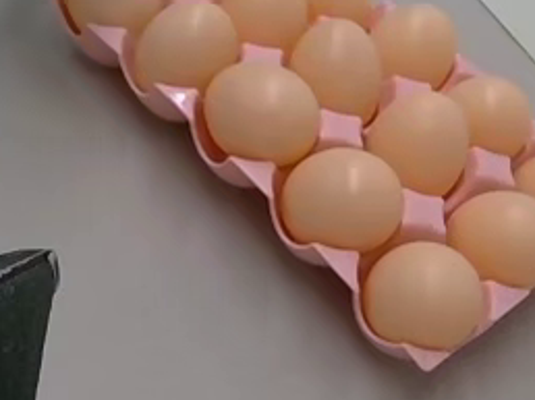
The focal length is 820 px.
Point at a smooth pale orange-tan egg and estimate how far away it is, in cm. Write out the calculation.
Position in the image: (421, 299)
Opposite edges: (366, 283), (484, 305)
Size in pixels = sqrt((484 - 366)**2 + (305 - 283)**2) = 120 px
Actual size ~ 4.0 cm
Distance = focal length * actual size / size in pixels = 820 * 4.0 / 120 = 27.3 cm
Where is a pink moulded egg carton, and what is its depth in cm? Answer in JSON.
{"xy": [108, 44], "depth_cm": 33.4}
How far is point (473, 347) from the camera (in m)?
0.301
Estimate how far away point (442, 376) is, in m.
0.288
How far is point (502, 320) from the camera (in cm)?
31.3
